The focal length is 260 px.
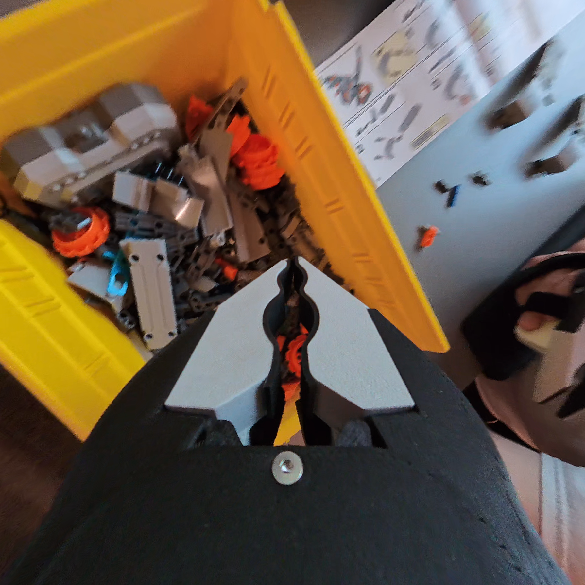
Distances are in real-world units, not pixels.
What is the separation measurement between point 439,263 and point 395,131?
6.09 inches

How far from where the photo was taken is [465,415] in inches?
2.48

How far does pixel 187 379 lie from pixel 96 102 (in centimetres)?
18.0

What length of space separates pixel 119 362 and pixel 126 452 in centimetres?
16.1

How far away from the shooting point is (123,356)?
199 millimetres

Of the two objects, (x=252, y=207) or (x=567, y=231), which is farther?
(x=567, y=231)

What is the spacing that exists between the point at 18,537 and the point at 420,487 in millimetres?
1455

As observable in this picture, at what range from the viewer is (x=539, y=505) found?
0.733 feet

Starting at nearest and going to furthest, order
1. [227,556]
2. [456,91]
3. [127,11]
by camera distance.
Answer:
[227,556]
[127,11]
[456,91]

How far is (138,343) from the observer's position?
0.713 feet

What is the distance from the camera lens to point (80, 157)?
0.512 feet

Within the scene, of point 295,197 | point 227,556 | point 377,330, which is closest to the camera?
point 227,556

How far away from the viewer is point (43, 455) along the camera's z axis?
2.889 ft

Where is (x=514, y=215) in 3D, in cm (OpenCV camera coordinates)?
(28.1, -9.9, 32.6)

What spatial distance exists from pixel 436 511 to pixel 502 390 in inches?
18.84

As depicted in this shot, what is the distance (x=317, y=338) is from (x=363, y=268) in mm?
151

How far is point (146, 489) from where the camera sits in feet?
0.16

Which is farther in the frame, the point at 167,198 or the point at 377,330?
the point at 167,198

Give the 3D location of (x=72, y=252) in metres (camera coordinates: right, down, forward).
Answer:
(-0.152, -0.028, 0.183)

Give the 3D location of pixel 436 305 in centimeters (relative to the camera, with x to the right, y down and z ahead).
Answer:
(17.5, 1.4, 31.7)

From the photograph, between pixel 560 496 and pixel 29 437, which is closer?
pixel 560 496

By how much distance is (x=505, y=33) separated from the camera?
0.27 metres

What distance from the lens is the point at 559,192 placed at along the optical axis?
0.34 m
